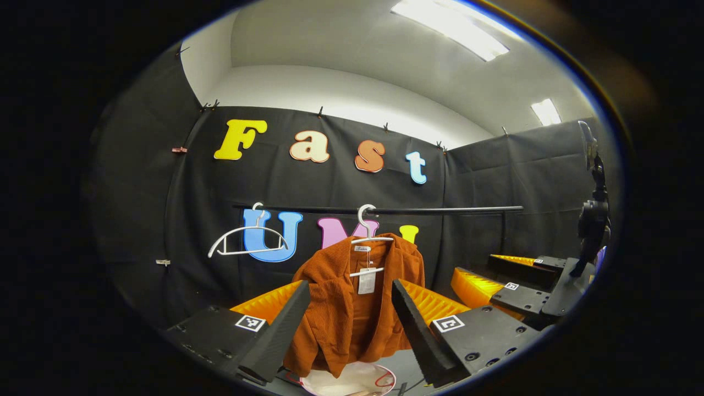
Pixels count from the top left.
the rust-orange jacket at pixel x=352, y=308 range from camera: 13.4 in
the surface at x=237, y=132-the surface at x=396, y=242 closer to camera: the surface at x=396, y=242
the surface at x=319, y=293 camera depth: 13.5 in
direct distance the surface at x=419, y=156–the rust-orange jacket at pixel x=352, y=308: 47.2 in
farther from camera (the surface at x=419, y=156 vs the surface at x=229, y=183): the surface at x=419, y=156
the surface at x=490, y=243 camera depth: 30.7 in
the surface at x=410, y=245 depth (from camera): 18.3 in
